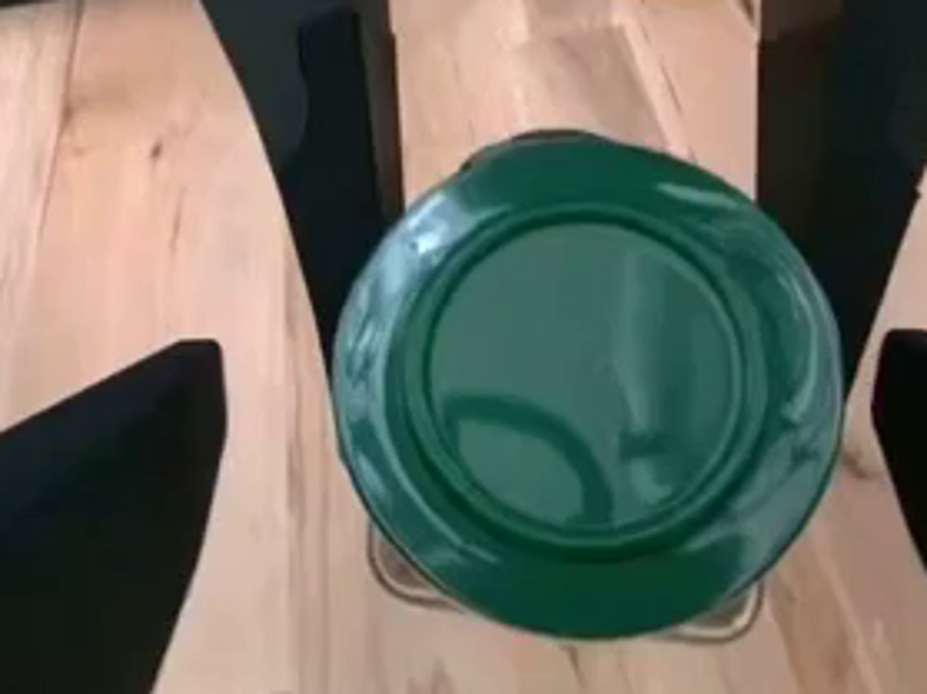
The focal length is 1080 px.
**The green-lidded jar less wide than 0.02 m?**
nope

**i need the depth for the green-lidded jar
[m]**
Seen from the camera, the green-lidded jar lies at a depth of 0.090 m.

